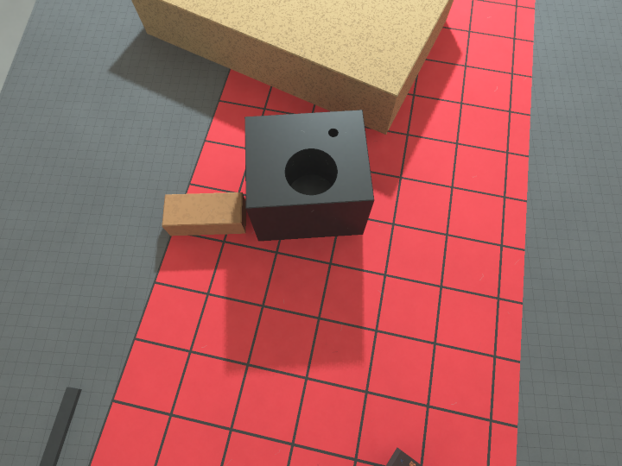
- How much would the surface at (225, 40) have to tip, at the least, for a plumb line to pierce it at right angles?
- Approx. 90°.
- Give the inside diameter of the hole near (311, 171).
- Approx. 34mm.
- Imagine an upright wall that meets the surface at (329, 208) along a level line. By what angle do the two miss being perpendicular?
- Approx. 90°.
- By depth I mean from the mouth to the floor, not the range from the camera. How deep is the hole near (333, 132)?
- Approx. 8mm.
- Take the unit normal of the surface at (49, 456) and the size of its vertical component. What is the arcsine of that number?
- Approx. 89°.
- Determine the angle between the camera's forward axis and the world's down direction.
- Approx. 20°.
